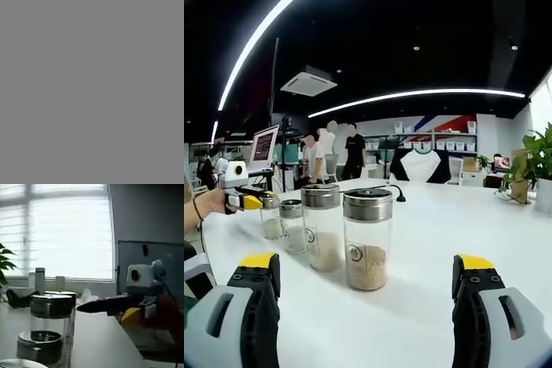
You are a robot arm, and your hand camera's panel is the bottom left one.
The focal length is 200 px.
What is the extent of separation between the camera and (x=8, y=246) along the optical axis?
2.507 metres

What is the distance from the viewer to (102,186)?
2507mm

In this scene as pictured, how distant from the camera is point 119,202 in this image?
2.436 m

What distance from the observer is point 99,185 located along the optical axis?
2507 millimetres

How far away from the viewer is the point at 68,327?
0.253m

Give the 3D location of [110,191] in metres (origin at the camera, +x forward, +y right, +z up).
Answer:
(2.447, 0.312, 1.093)

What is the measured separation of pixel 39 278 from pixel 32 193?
184.0cm

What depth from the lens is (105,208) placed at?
2.489 metres

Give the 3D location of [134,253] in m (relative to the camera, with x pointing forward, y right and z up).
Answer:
(2.223, 0.499, 0.259)

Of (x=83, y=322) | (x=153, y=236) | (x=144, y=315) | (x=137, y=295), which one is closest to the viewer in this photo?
(x=144, y=315)

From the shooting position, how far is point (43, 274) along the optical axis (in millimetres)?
1198

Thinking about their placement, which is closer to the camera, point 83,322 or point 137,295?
point 137,295

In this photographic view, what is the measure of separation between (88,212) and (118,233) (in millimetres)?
467

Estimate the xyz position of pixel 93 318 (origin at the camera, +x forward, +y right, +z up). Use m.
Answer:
(0.774, 0.009, -0.165)

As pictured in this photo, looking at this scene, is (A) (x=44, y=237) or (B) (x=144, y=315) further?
(A) (x=44, y=237)

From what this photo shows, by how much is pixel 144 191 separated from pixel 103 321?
2239mm

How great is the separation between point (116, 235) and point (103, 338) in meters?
2.041

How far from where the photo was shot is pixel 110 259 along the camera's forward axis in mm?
2457

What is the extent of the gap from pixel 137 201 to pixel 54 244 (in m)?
1.242

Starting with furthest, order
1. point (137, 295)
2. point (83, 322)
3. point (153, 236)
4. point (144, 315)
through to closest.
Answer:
point (153, 236), point (83, 322), point (137, 295), point (144, 315)

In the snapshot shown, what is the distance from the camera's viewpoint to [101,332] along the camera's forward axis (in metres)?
0.562

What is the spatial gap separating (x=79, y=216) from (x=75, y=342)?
2244 millimetres

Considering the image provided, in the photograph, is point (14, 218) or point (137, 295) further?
point (14, 218)
